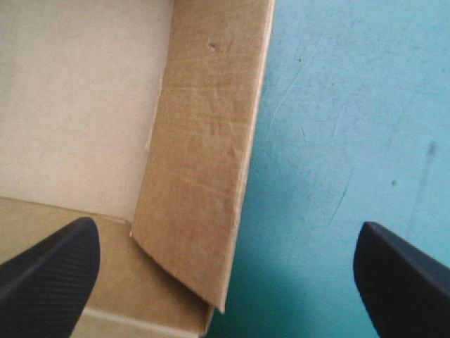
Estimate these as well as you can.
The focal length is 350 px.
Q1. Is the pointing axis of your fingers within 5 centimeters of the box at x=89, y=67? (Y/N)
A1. N

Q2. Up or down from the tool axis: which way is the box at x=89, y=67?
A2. up

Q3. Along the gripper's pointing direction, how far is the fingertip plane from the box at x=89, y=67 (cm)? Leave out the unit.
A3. 17.9

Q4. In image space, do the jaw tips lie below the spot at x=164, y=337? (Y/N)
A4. N

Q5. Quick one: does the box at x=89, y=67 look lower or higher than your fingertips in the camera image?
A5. higher

